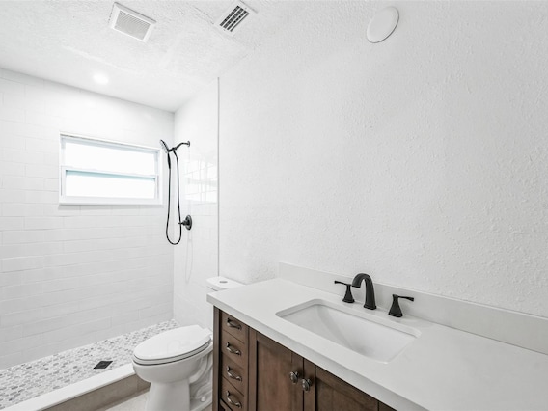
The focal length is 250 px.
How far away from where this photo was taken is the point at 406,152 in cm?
110

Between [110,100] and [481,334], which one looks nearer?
[481,334]

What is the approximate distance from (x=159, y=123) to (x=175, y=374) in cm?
255

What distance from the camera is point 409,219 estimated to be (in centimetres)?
109

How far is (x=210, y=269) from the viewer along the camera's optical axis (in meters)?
2.33

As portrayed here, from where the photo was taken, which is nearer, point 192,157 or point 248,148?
point 248,148

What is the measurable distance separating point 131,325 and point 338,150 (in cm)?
277

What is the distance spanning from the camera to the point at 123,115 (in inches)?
105

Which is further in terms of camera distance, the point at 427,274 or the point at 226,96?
the point at 226,96

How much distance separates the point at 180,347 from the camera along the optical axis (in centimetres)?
167

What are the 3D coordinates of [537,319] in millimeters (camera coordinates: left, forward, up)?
(-798, 796, -346)

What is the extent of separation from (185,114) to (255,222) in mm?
1703

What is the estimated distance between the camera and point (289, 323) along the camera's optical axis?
3.15 feet

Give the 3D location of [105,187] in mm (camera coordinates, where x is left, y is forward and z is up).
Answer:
(1755, 2597, 187)

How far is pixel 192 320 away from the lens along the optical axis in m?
2.59

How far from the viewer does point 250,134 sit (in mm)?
1899

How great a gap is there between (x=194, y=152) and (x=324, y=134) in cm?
163

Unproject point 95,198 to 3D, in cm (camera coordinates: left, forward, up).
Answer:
(180, 252, 7)

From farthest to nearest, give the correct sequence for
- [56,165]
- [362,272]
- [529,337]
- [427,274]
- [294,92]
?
1. [56,165]
2. [294,92]
3. [362,272]
4. [427,274]
5. [529,337]

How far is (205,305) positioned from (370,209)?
6.06ft

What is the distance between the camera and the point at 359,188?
125 centimetres

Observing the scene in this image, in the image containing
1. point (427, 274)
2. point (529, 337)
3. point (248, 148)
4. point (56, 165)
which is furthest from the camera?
point (56, 165)

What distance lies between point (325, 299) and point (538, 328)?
0.71 metres
